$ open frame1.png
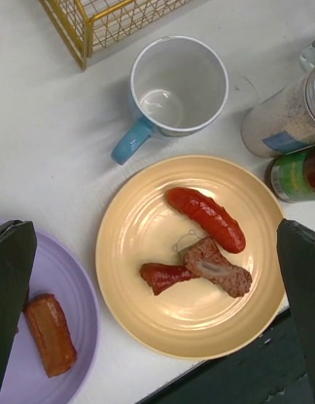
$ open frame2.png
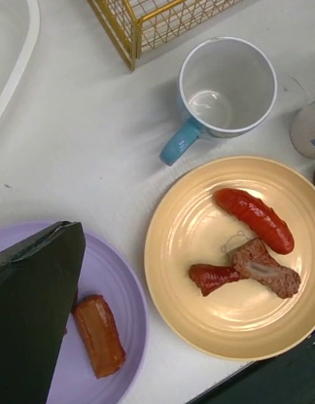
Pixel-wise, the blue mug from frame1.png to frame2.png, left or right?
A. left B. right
B.
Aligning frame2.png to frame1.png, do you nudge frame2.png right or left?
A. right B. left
B.
